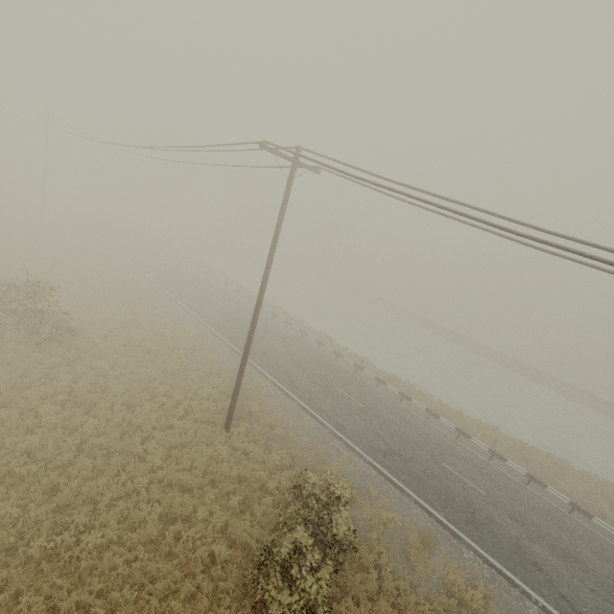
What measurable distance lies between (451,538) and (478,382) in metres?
25.2

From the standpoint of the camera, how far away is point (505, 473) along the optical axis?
1770cm

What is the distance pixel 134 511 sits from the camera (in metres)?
9.86

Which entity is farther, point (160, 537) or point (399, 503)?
point (399, 503)

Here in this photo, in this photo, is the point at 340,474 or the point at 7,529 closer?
the point at 7,529

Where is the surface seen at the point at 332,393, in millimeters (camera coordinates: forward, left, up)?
(19828, -1642, -5608)

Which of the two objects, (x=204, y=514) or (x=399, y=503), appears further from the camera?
(x=399, y=503)

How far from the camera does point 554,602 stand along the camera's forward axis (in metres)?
11.1

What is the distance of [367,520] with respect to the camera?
1207cm

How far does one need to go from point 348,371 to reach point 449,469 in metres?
9.57

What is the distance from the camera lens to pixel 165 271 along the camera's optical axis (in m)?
33.3

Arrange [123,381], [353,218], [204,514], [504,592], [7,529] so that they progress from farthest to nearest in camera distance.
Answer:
1. [353,218]
2. [123,381]
3. [504,592]
4. [204,514]
5. [7,529]

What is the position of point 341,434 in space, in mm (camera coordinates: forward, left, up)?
(16375, -1817, -6780)

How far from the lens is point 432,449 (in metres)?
17.5

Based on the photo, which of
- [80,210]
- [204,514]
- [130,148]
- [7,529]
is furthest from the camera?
[130,148]
